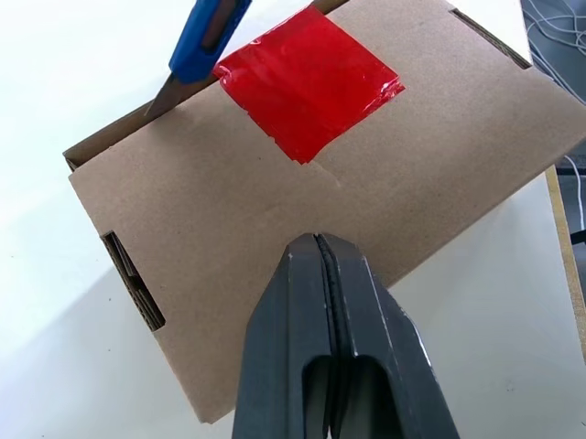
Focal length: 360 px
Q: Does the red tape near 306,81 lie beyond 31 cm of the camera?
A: no
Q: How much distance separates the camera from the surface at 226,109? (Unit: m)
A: roughly 0.130 m
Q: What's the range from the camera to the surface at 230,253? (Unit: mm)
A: roughly 107 mm
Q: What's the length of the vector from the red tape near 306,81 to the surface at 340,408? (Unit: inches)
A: roughly 4.2 in
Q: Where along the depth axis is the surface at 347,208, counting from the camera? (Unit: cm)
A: roughly 11.0 cm
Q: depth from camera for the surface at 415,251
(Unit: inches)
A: roughly 4.1 in
